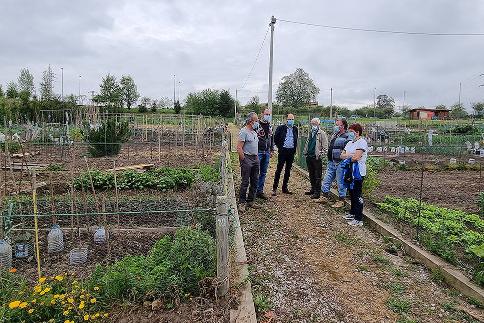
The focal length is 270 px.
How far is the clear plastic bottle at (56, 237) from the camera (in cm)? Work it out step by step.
Opposite edges: (54, 225), (56, 252)
True span ~ 32.5 cm
Apparent span = sqrt((56 - 54)**2 + (252 - 225)**2) = 27 px
Depth = focal length * true span / apparent span = 270 * 32.5 / 27 = 325.0 cm
